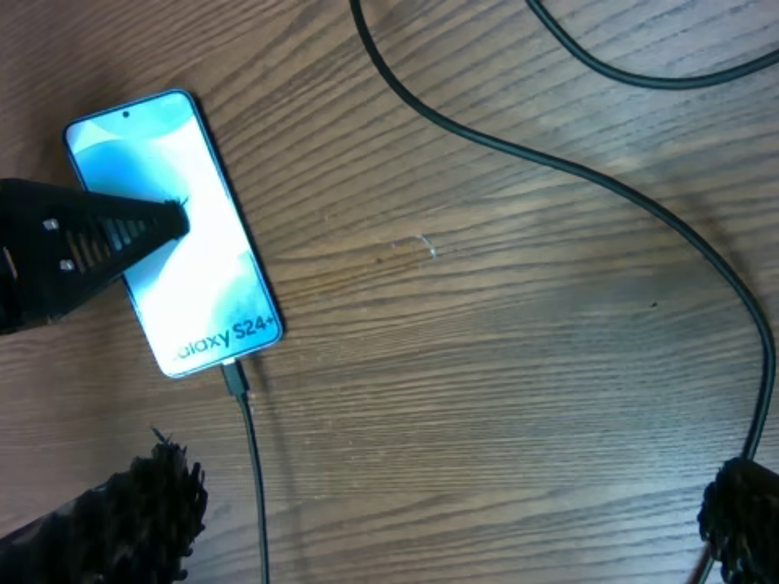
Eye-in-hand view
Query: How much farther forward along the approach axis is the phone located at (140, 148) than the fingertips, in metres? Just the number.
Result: 0.247
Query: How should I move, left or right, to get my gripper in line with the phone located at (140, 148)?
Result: left
